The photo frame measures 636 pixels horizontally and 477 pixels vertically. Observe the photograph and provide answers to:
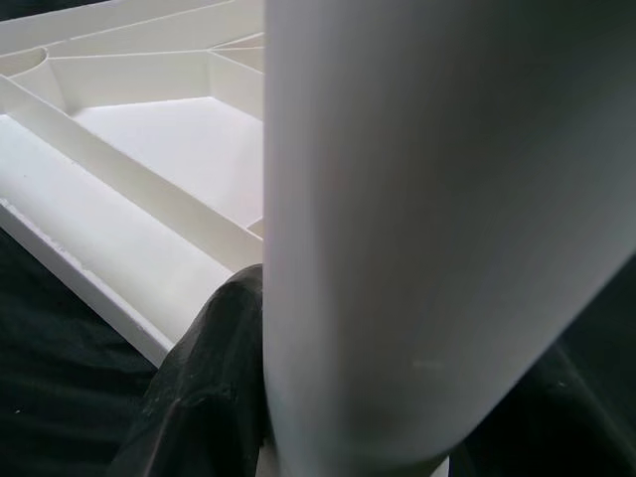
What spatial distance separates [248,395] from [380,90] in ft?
0.152

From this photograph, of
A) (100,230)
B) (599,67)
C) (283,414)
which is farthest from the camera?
(100,230)

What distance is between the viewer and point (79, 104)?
227mm

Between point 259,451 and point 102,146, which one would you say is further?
point 102,146

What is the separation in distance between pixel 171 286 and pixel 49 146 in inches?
4.45

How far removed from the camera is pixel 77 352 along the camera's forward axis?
133mm

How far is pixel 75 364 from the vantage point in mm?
131

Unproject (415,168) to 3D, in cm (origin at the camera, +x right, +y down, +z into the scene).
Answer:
(1.2, -0.8, 4.8)

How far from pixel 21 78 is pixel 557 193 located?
0.247 metres

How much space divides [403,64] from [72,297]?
0.491ft

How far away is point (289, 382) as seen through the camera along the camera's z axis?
61 millimetres

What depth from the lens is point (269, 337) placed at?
63 mm

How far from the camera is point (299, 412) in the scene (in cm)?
6.1

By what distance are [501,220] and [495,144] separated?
0.010 m

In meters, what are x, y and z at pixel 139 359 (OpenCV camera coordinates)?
(-0.059, 0.043, 0.135)

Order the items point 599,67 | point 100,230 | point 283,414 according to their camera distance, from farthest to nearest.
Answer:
point 100,230 → point 283,414 → point 599,67

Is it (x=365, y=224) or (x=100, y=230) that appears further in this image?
(x=100, y=230)

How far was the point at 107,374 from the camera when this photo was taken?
130 mm

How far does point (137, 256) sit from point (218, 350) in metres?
0.110

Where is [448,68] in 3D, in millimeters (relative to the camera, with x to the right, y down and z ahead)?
(14, -17, 43)

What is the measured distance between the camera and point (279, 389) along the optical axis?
0.063m

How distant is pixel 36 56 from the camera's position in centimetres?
21.1

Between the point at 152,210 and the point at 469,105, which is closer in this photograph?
the point at 469,105
